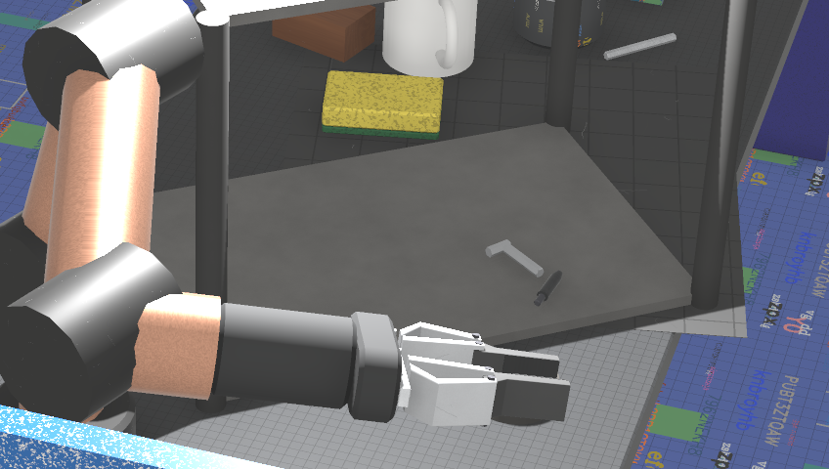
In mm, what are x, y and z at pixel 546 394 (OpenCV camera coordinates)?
(76, 91, 1570)

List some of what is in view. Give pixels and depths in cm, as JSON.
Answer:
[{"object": "plug", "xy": [548, 287], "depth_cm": 207.9}]

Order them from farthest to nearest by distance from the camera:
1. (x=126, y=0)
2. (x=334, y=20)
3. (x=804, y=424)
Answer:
(x=804, y=424), (x=334, y=20), (x=126, y=0)

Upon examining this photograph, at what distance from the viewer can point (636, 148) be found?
2287mm

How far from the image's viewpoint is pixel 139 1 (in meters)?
1.702

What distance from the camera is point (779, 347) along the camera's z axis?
3.372 metres

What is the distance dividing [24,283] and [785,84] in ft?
6.710

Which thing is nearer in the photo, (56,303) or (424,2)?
(56,303)

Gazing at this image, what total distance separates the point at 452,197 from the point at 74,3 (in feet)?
6.298

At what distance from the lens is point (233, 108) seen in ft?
7.583

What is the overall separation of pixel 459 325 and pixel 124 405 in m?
0.279

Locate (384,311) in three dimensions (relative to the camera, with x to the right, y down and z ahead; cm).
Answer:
(-2.2, 5.8, 205.9)

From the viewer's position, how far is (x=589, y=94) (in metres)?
2.357

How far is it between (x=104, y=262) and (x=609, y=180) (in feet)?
2.519

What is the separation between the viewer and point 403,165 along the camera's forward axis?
223.1 centimetres

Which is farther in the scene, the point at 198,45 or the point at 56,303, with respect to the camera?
the point at 198,45

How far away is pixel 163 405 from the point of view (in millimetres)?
1965

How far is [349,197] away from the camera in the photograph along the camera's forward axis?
2.187 metres
